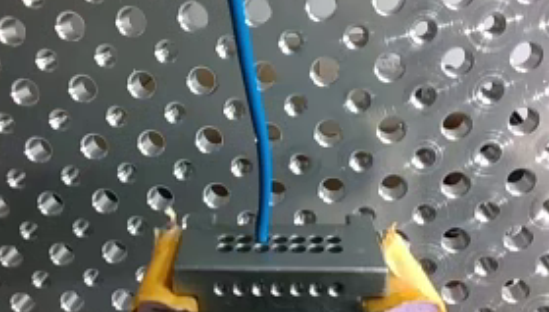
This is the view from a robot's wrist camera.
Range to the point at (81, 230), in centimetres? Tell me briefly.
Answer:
The range from the camera to the point at (81, 230) is 21.5 centimetres.
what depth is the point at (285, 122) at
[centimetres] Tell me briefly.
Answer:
The distance from the camera to the point at (285, 122) is 19.3 centimetres.
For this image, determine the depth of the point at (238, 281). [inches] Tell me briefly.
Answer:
The range from the camera to the point at (238, 281) is 4.3 inches.
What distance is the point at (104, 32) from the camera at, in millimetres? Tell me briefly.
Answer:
Measured from the camera, the point at (104, 32) is 190 millimetres away.
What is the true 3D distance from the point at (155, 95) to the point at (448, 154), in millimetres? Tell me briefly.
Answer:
From the point at (155, 95) to the point at (448, 154) it is 97 millimetres.
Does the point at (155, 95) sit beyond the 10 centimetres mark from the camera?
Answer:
Yes
